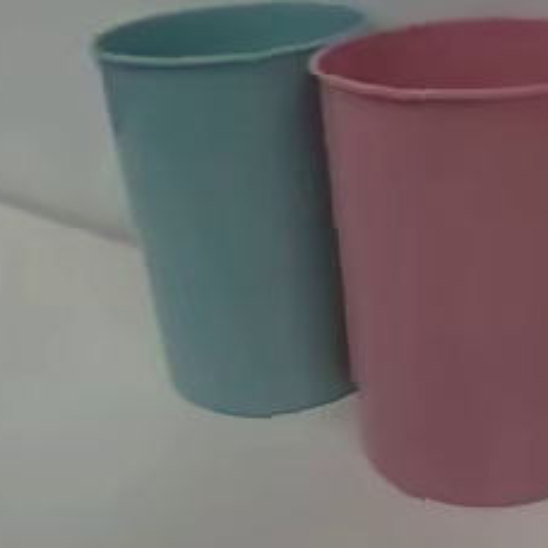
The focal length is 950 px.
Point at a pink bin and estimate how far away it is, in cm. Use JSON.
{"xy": [491, 265], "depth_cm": 43.5}
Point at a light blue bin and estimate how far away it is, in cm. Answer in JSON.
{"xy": [243, 217], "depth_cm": 52.7}
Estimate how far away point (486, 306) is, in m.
0.45
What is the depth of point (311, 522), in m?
0.51
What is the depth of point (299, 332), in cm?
57.2
